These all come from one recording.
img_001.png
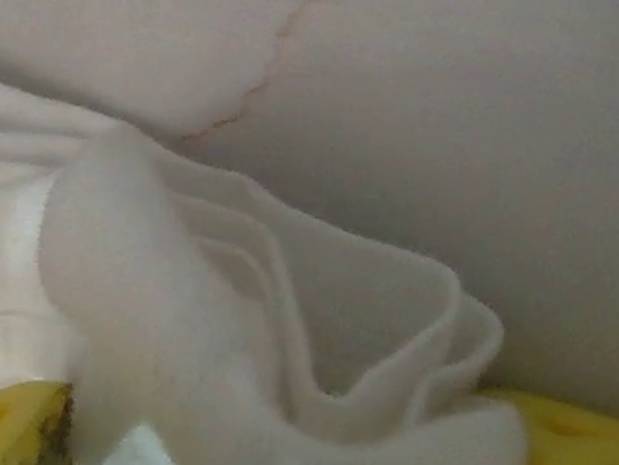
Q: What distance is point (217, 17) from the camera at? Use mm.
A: Around 87 mm.
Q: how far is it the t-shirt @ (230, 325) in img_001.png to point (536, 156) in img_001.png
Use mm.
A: Around 37 mm.
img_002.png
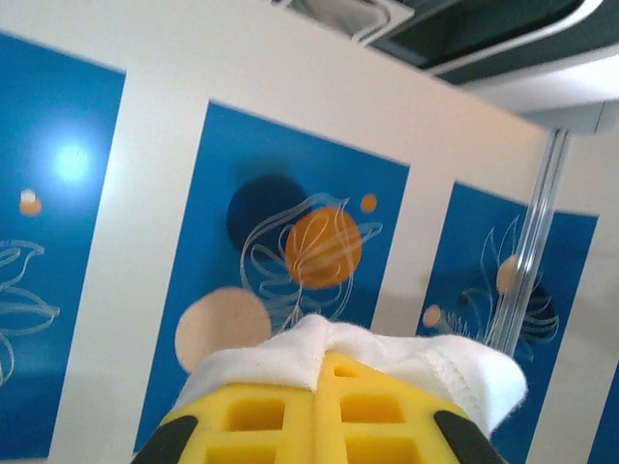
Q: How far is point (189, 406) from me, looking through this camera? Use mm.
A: Around 67 mm.
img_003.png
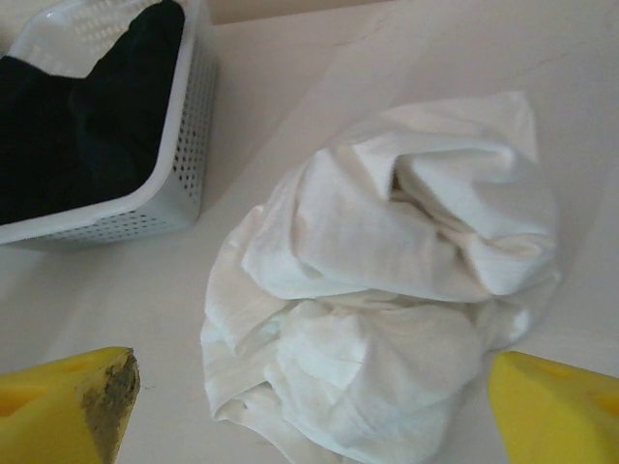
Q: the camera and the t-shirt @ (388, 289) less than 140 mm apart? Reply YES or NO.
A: NO.
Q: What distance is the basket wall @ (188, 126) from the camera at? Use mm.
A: Around 351 mm.
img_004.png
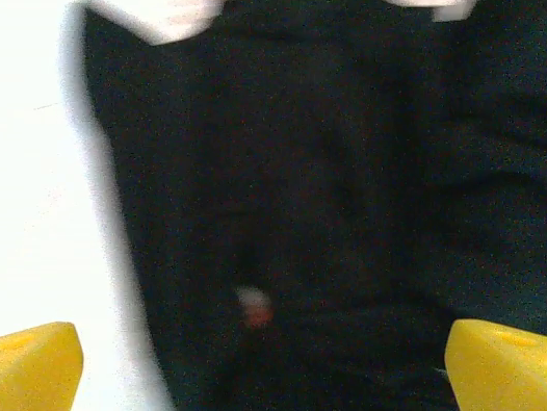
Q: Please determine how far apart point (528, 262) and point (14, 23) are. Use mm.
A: Around 356 mm.
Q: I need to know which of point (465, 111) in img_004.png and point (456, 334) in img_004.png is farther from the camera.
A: Point (465, 111) in img_004.png.
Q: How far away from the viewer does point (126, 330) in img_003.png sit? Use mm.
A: Around 354 mm.
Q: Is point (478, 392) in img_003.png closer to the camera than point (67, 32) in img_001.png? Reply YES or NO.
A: NO.
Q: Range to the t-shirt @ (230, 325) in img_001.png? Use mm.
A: Around 78 mm.
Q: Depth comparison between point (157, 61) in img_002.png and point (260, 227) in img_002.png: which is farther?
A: Point (260, 227) in img_002.png.
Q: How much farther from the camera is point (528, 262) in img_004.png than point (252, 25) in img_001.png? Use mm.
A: 107 mm.
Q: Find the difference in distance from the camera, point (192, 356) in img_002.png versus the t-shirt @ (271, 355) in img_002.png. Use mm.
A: Around 580 mm.
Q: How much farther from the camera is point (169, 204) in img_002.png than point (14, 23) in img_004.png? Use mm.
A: 324 mm.
